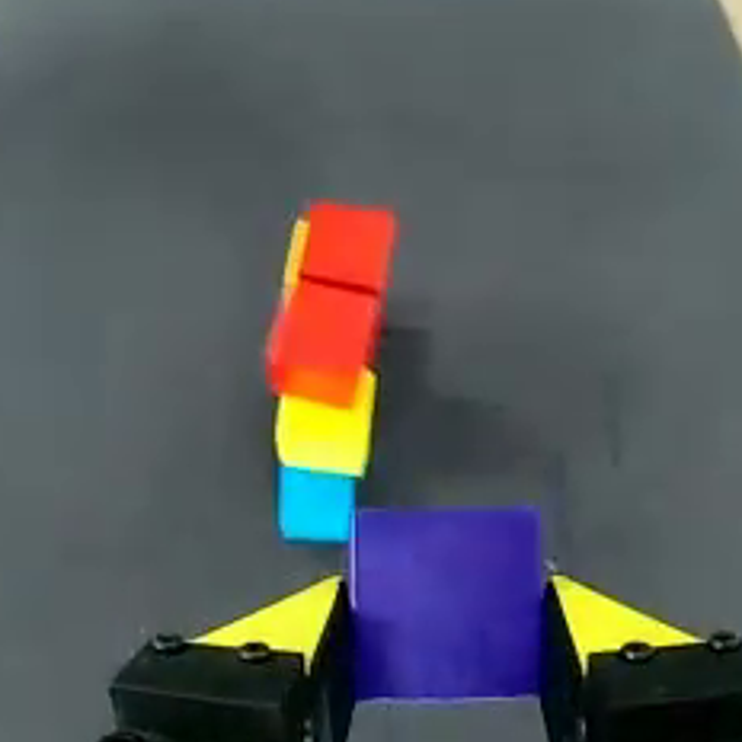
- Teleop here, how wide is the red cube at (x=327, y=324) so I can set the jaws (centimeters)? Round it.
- The red cube at (x=327, y=324): about 3 cm.
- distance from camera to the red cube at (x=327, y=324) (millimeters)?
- Approximately 206 mm.
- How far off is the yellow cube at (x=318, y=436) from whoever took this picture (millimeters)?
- 231 mm, roughly.
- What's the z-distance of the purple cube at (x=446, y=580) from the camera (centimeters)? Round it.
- Approximately 12 cm.
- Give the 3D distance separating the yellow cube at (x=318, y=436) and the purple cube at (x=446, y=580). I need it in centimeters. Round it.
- Best guess: 13 cm.
